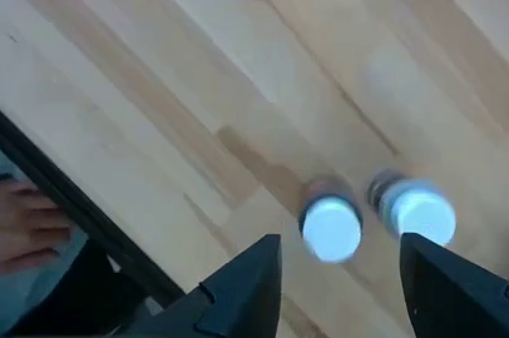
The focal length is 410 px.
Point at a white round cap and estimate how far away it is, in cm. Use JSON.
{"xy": [423, 213], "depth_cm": 19.0}
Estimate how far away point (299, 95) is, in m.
0.279
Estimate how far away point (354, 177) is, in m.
0.286
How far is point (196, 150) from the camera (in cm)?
28.6
